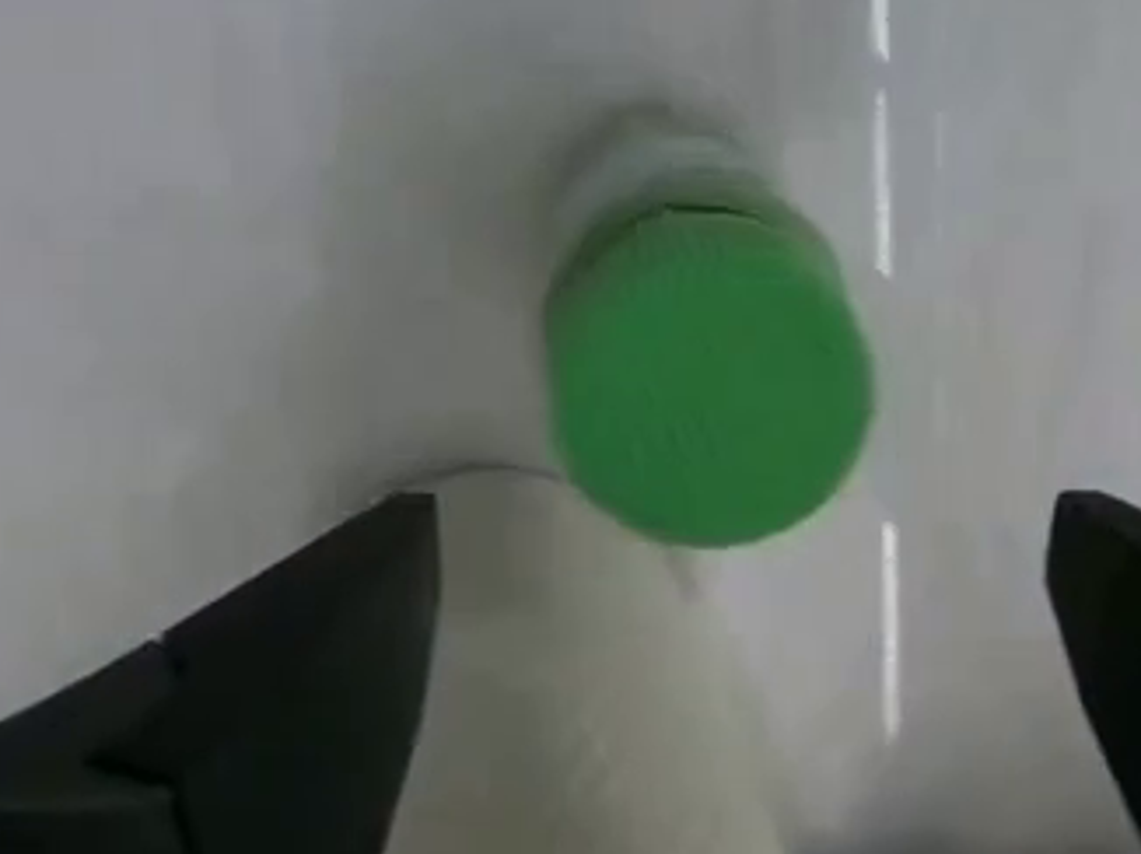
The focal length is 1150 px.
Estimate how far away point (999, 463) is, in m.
0.258
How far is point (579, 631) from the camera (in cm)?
18.5
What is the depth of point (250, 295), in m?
0.239
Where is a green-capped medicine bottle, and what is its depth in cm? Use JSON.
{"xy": [708, 383], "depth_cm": 14.7}
